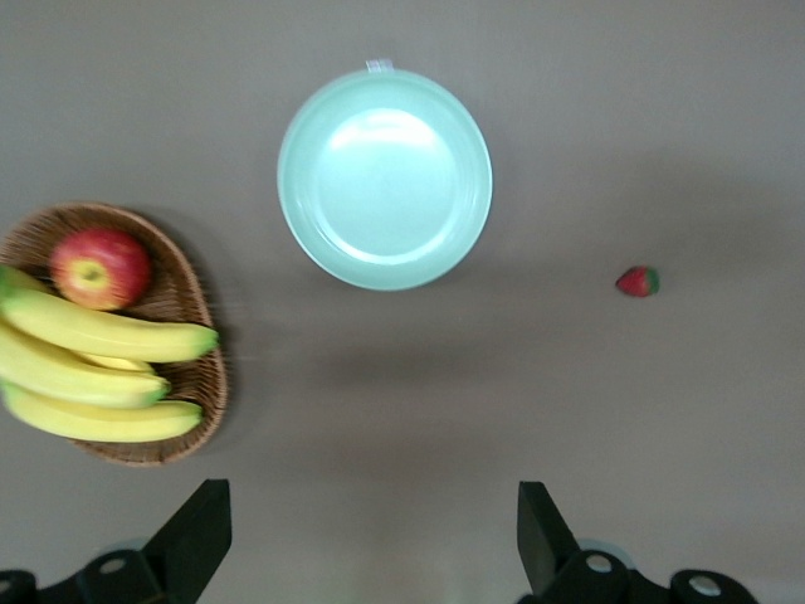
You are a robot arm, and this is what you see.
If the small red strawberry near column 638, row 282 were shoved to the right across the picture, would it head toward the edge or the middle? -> The edge
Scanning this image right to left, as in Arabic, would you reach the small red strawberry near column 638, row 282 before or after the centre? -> Before
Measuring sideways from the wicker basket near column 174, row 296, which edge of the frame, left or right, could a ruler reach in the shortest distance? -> Left
